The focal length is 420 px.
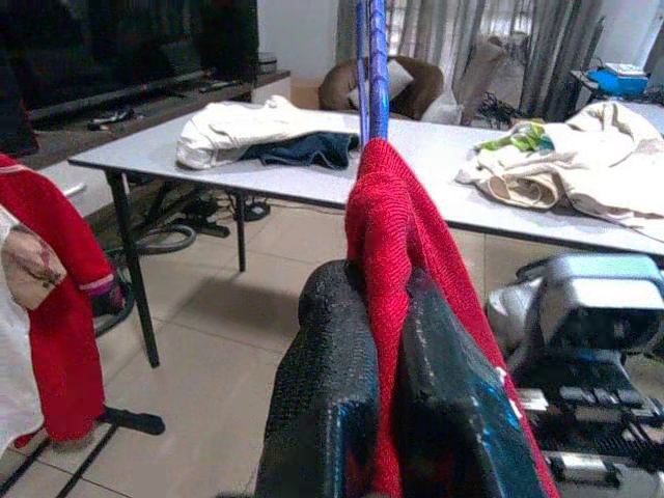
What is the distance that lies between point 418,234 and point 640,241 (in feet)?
2.640

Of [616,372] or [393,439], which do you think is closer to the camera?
[393,439]

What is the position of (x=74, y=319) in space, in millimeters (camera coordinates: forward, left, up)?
(880, 550, -142)

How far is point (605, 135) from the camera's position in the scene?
800 mm

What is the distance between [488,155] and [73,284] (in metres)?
0.901

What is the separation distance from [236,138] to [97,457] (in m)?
0.844

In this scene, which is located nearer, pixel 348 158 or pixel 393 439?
pixel 393 439

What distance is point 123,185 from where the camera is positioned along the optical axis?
100.2 cm

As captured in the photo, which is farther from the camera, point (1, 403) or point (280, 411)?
point (1, 403)

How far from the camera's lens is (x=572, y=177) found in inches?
29.28

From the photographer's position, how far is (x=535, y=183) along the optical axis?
2.567 ft

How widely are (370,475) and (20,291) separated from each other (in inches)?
34.44

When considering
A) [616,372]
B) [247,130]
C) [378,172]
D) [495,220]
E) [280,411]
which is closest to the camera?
[280,411]

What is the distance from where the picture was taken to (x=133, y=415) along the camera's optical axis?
1098mm

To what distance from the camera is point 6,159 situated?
73.1cm

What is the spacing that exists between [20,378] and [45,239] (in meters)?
0.271

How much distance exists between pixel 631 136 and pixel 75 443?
1425 mm

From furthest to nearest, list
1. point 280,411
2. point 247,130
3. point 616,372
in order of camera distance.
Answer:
point 247,130
point 616,372
point 280,411

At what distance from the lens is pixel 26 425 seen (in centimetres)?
84.5

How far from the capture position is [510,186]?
0.811m

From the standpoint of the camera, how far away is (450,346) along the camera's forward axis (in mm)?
62

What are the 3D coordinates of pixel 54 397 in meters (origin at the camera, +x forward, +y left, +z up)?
(0.881, 0.591, -0.306)

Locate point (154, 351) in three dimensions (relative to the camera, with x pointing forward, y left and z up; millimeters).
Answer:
(1244, 540, -295)
